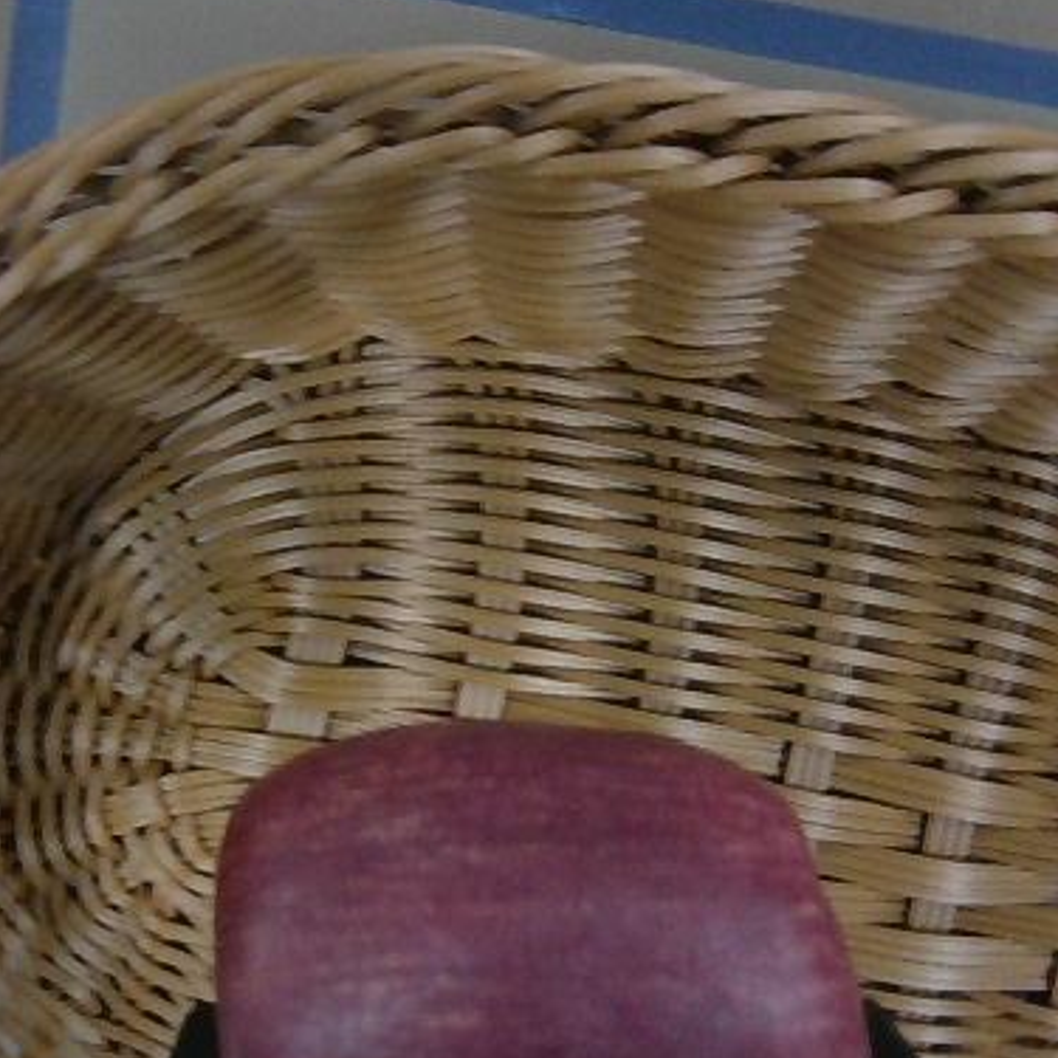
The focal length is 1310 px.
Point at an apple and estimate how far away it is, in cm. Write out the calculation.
Position in the image: (537, 1014)
Edges: (218, 995), (859, 995)
Size in pixels = 859 - 218 = 641 px
Real size ≈ 7.1 cm
Distance = focal length × real size / size in pixels = 1310 × 7.1 / 641 = 14.5 cm
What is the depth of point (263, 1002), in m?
0.144
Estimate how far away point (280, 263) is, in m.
0.205
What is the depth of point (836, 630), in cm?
24.7
